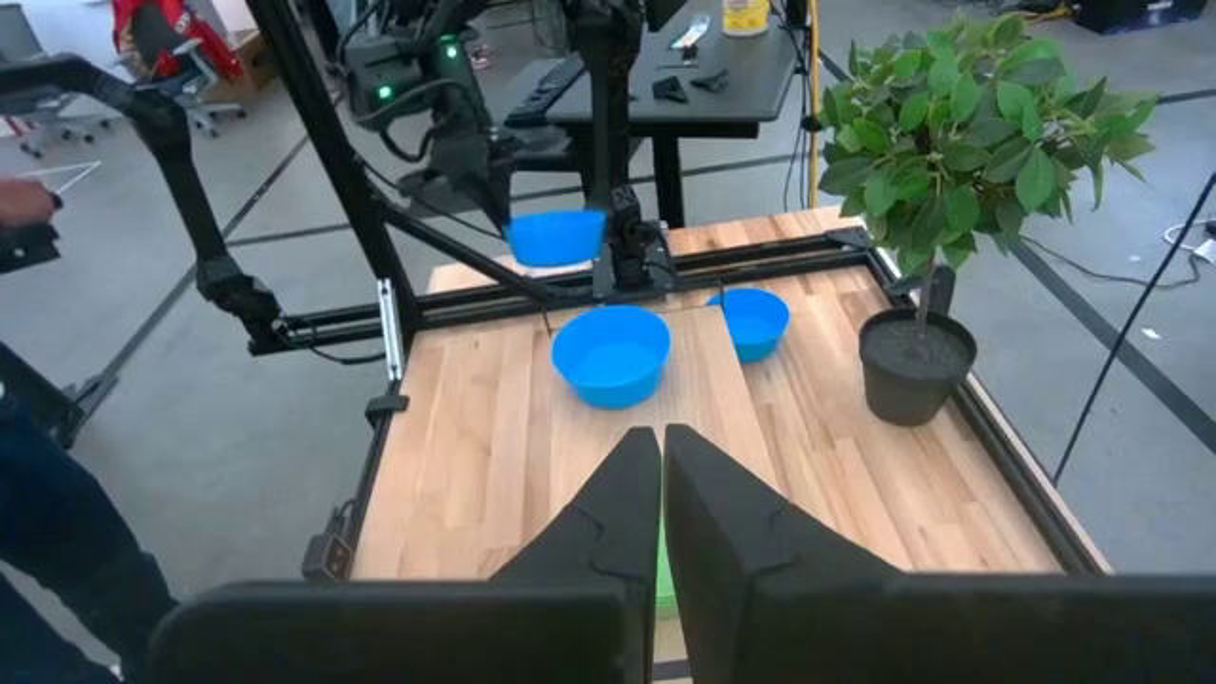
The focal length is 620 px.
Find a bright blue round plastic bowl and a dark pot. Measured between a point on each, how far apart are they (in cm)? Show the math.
Bright blue round plastic bowl: at (614, 342), depth ≈ 64.5 cm
Dark pot: at (914, 377), depth ≈ 65.4 cm
Offset across the image ≈ 32.2 cm
Depth offset = 65.4 - 64.5 = 0.9 cm
Distance = sqrt(offset across the image^2 + depth offset^2) = sqrt(32.2^2 + 0.9^2) = 32.2 cm
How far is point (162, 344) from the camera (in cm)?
256.2
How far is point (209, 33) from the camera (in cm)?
410.8
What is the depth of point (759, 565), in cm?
6.2
